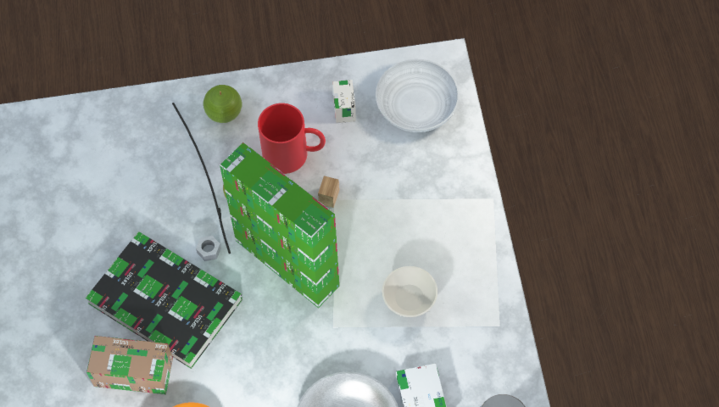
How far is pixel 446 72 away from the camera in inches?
105.24

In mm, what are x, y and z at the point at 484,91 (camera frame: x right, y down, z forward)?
(310, -277, 3485)

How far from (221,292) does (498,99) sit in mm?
1223

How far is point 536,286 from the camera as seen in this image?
3.24 metres

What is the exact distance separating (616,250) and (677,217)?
172 millimetres

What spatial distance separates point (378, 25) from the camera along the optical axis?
11.742 ft

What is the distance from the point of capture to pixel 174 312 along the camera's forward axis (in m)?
2.47

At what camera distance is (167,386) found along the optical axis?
2430mm

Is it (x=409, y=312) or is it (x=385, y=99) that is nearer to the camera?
(x=409, y=312)

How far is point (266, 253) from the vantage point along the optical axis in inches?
97.61

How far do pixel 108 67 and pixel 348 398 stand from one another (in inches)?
56.89

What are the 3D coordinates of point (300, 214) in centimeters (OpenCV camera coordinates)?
(-9.5, 1.7, 225.8)

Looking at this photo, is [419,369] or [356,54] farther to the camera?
[356,54]

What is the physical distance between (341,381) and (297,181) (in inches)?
16.26

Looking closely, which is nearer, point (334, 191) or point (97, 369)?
point (97, 369)

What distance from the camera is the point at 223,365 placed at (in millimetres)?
2449

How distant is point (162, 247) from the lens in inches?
99.49

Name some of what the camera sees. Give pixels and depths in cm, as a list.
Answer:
- box (281, 224): 229.6 cm
